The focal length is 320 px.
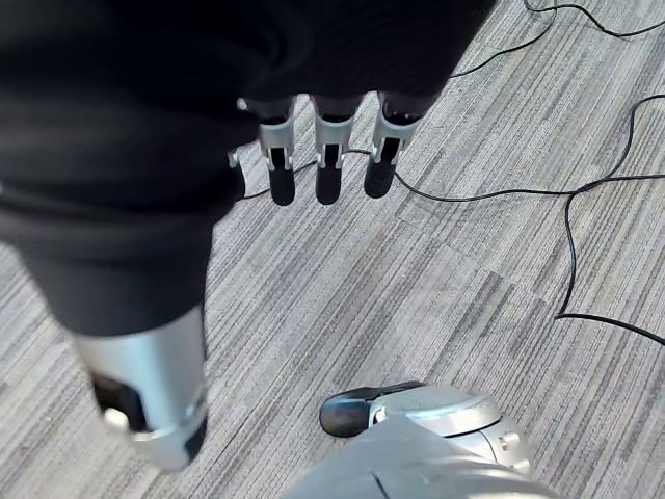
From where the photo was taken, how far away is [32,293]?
0.589 metres

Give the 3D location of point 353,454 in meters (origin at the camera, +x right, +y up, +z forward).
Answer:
(0.021, -0.135, 0.237)

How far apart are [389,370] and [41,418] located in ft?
1.908

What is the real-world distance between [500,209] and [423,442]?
505 mm

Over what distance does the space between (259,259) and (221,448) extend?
32.1cm

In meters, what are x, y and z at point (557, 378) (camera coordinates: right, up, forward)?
(0.377, -0.180, 0.530)

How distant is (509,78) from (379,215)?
0.396 m

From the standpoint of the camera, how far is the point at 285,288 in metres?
0.591

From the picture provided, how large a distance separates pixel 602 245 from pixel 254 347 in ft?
2.094

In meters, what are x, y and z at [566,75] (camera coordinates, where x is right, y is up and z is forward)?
(0.488, 0.390, 0.656)

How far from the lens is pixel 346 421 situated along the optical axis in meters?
0.496

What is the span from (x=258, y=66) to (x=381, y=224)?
0.563m

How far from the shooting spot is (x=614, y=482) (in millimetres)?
482

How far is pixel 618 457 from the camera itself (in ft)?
1.608

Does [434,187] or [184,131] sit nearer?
[184,131]

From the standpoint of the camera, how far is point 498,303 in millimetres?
568

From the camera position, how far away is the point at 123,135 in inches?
2.46

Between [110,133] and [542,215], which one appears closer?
[110,133]

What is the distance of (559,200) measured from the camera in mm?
601

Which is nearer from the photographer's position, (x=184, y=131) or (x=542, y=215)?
(x=184, y=131)

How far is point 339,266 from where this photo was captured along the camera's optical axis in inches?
23.54
